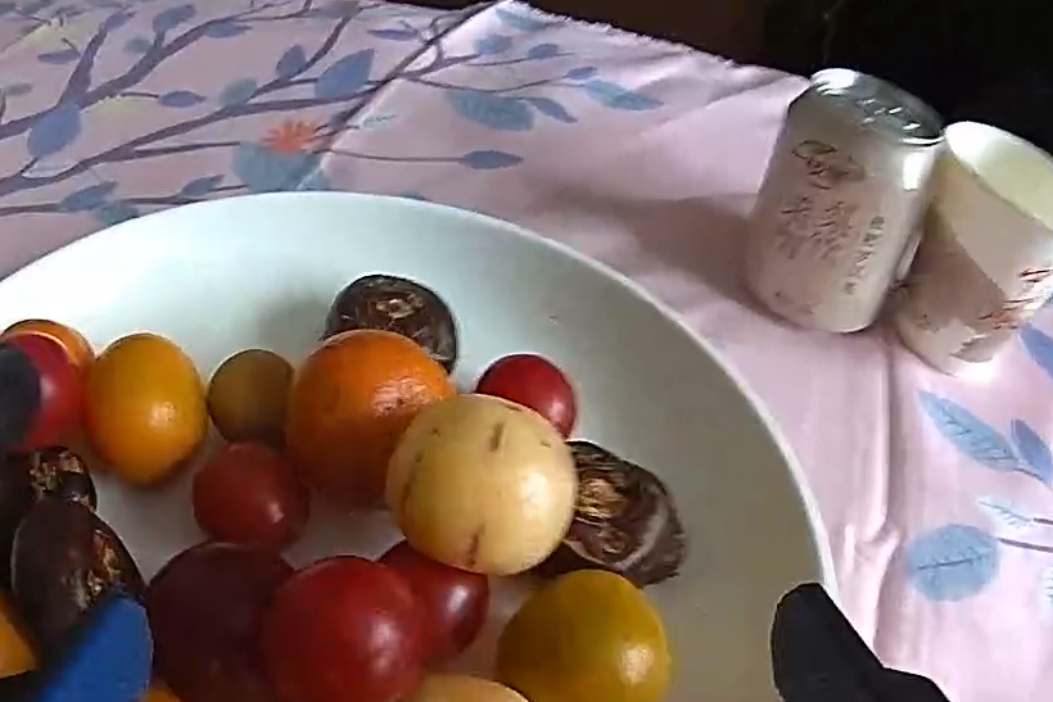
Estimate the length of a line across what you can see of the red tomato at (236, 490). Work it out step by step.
Actual span: about 2.9 cm
Endpoints: (193, 480), (308, 507)
Span in pixels = sqrt((308 - 193)^2 + (507 - 480)^2) = 118 px
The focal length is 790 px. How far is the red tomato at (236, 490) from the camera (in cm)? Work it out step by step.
Depth = focal length * actual span / span in pixels = 790 * 2.9 / 118 = 19.4 cm
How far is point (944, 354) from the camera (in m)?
0.271
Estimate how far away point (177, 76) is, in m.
0.392
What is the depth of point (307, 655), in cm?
13.2
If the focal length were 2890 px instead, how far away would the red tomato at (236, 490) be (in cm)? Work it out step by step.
Depth = focal length * actual span / span in pixels = 2890 * 2.9 / 118 = 71.0 cm
